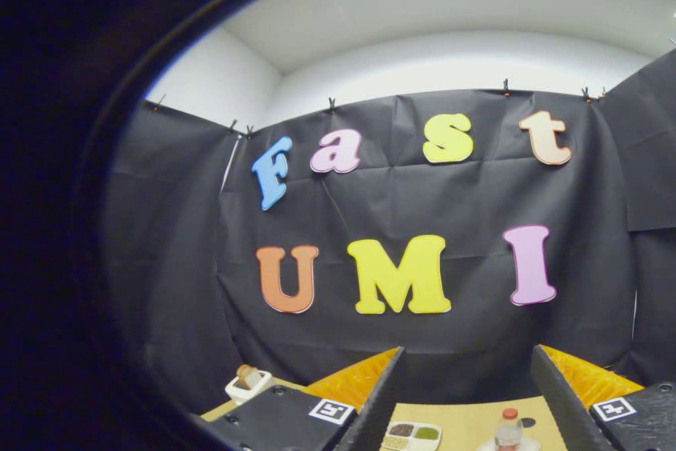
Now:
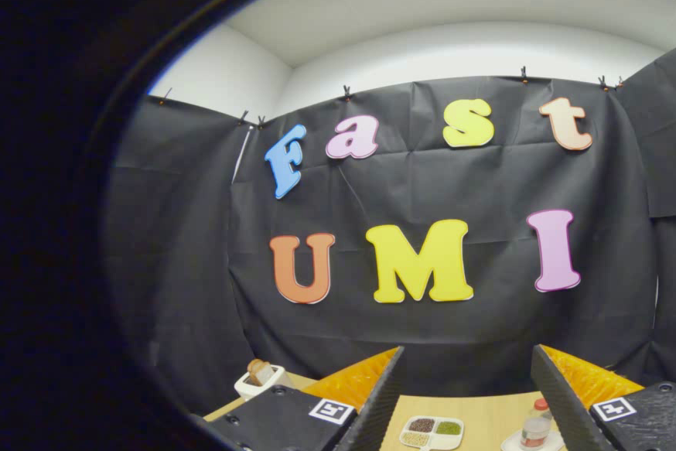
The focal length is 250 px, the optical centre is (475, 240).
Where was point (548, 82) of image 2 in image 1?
[530, 95]
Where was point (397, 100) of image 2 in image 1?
[379, 114]
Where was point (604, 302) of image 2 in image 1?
[581, 314]
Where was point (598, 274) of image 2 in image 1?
[575, 287]
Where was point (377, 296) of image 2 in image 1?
[359, 307]
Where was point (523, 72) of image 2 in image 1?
[505, 85]
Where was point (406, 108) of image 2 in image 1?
[388, 123]
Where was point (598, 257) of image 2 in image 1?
[575, 270]
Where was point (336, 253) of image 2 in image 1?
[319, 265]
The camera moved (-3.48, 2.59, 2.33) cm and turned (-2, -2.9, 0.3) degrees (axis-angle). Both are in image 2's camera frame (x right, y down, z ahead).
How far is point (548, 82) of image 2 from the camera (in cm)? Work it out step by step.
Same point in image 1: (530, 95)
Lens distortion: too large to triangulate
Estimated depth ≈ 86.0 cm
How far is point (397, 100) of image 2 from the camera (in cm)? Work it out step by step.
Same point in image 1: (379, 114)
Lens distortion: too large to triangulate
Estimated depth ≈ 80.3 cm
